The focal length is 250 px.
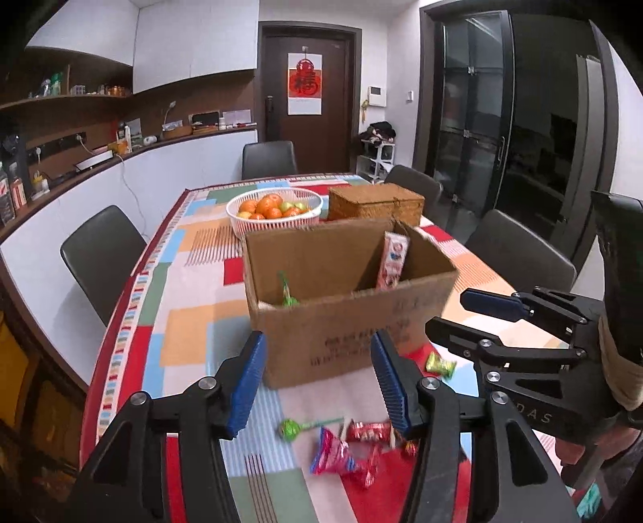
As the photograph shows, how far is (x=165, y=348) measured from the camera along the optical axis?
1.048ft

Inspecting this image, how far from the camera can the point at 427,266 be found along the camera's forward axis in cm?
30.6

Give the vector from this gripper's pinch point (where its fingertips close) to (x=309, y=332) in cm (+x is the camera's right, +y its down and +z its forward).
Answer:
(-0.8, 2.0, 9.5)

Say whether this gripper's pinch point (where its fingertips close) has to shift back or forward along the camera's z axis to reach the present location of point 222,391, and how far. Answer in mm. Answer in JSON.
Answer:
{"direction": "back", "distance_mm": 55}

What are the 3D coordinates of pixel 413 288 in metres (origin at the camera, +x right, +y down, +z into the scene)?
(0.093, 0.014, 0.230)

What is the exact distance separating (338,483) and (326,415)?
8.7 centimetres

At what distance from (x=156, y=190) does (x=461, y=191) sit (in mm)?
2309

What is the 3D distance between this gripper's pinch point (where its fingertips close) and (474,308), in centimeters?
12.4

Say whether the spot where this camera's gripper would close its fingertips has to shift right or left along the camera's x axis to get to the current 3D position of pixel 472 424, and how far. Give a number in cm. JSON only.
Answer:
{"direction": "right", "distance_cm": 5.3}

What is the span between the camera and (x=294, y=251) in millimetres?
335

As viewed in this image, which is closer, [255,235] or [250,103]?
[255,235]

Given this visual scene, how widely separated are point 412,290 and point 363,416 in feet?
0.527

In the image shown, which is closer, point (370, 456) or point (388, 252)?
point (370, 456)

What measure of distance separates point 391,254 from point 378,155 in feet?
6.456

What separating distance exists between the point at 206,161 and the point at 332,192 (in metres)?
1.481

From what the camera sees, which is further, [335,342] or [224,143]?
[224,143]

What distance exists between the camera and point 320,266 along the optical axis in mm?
361

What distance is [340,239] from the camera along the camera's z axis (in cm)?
34.5

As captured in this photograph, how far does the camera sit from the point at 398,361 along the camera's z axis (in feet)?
0.301

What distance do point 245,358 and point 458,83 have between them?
6.583 feet

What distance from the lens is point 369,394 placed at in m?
0.281

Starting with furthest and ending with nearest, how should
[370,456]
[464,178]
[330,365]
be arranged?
[464,178] > [330,365] > [370,456]

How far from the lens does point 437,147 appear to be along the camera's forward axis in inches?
63.45

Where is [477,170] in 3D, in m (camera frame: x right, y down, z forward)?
(1.055, -0.684, 1.289)

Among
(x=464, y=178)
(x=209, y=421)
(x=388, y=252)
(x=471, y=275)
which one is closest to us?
(x=209, y=421)

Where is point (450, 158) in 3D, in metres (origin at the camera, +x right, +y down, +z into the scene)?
(0.987, -0.863, 1.518)

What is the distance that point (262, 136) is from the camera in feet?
6.285
